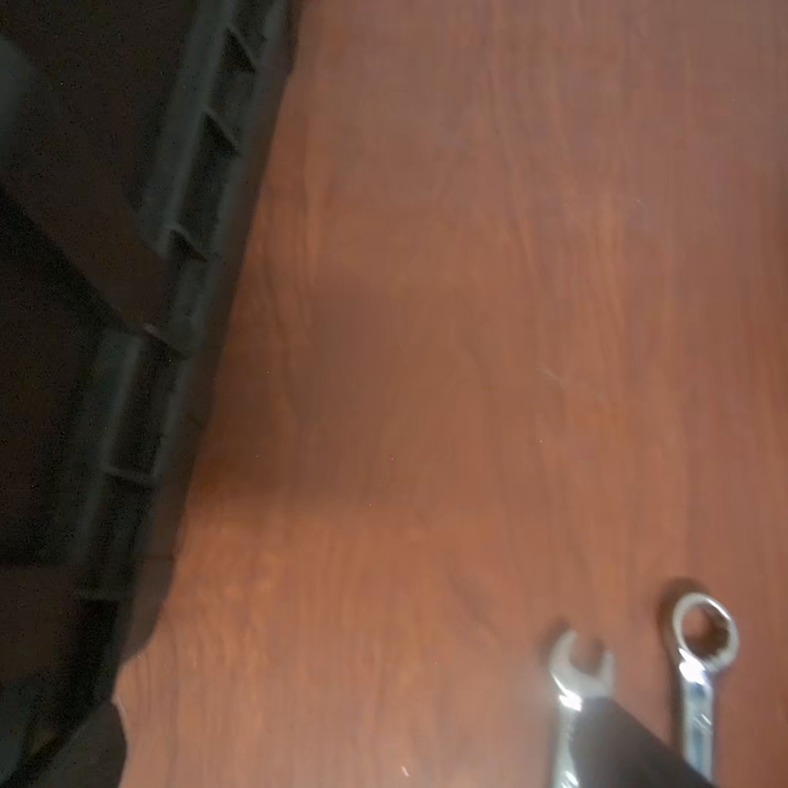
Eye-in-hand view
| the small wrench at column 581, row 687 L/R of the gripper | right |
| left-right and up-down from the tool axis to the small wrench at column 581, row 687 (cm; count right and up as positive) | (10, -10) |
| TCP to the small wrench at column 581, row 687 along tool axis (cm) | 8 |
